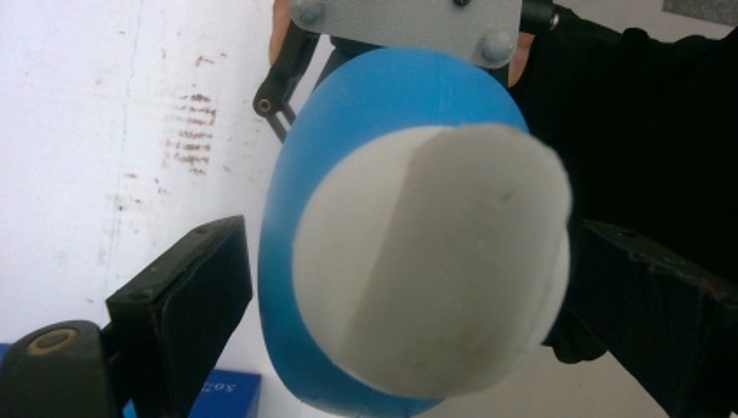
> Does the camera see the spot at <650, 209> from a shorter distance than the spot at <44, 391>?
No.
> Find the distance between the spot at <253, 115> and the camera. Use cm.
34.6
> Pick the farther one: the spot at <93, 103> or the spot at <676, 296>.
spot at <93, 103>
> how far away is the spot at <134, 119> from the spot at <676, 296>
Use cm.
39.3
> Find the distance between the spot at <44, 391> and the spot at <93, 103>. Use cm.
36.7
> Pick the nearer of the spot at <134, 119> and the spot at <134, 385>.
spot at <134, 385>
